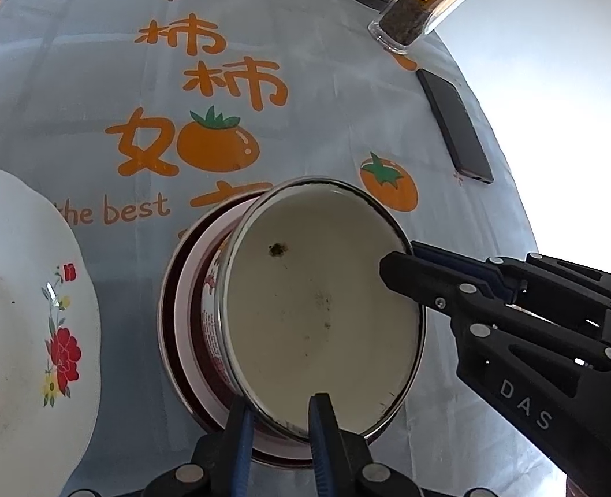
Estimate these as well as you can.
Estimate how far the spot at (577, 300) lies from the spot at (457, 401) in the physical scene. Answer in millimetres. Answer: 172 mm
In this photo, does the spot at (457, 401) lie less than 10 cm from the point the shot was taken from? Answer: No
